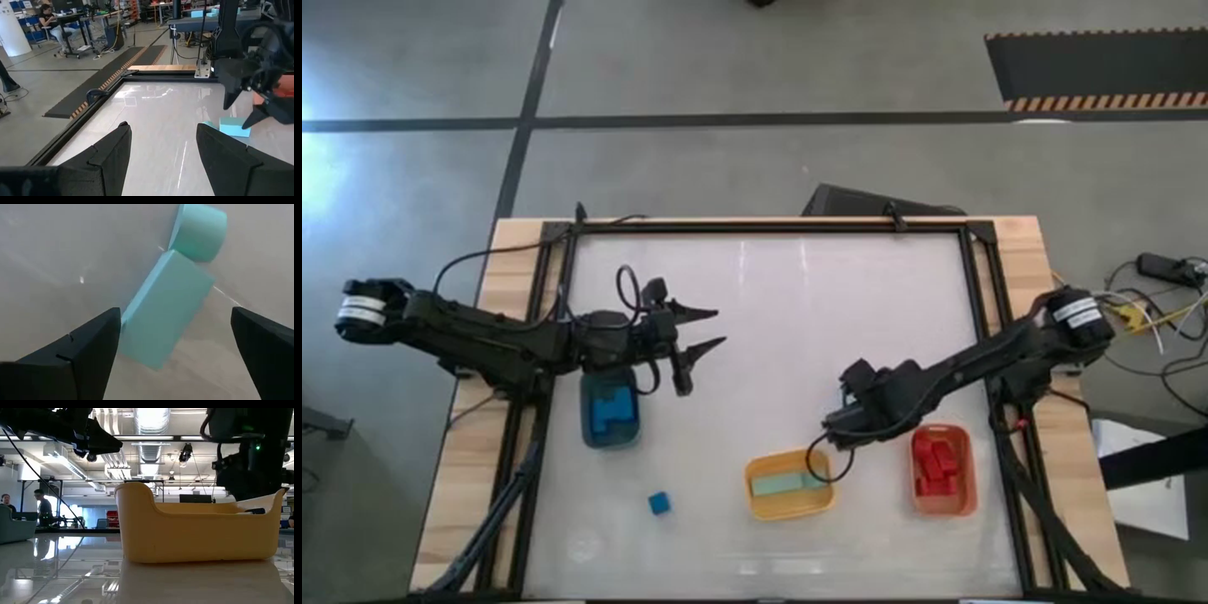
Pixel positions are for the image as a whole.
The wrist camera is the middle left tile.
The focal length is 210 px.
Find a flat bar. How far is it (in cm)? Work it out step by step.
Location: (163, 313)
Edges: (132, 357), (192, 262)
Size in pixels = sqrt((192 - 132)**2 + (357 - 262)**2) = 112 px
Real size ~ 6.7 cm
Distance = focal length * real size / size in pixels = 210 * 6.7 / 112 = 12.6 cm
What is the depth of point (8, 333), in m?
0.141
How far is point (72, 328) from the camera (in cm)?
14.7
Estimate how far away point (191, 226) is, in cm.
13.7
